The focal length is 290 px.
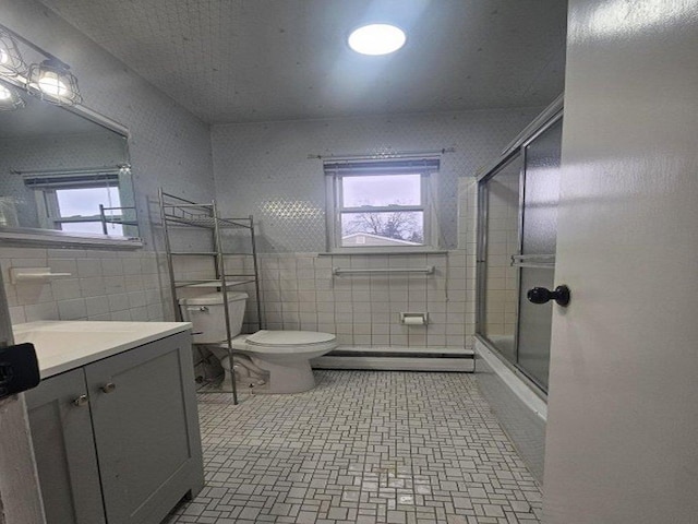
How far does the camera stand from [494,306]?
86.6 inches

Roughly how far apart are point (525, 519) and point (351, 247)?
185cm

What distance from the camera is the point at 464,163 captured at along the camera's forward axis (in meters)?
2.25

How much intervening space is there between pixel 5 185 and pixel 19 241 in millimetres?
213

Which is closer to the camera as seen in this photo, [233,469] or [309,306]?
[233,469]

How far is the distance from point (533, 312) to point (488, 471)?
0.91 metres

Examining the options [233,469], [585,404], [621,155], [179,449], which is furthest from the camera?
[233,469]

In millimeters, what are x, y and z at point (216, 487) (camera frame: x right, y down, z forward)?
(-555, 943, 1207)

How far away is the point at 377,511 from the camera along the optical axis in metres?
1.07

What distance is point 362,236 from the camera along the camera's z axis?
7.92ft

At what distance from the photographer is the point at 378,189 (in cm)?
238

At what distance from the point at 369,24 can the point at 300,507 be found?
2.08 m

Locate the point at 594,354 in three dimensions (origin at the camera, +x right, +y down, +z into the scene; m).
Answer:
(0.46, 0.17, 0.54)

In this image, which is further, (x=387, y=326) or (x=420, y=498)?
(x=387, y=326)

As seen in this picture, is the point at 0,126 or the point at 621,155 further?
the point at 0,126

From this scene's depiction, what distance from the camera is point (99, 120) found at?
1424mm

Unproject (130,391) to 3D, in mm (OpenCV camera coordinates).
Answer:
(-660, 390, 871)

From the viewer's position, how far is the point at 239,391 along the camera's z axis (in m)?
2.03

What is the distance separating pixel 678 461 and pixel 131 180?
2.17m

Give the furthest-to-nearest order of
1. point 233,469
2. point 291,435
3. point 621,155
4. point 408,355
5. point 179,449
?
point 408,355
point 291,435
point 233,469
point 179,449
point 621,155

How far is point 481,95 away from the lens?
199 cm

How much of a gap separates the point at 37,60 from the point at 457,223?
8.07 ft

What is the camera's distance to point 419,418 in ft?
5.43
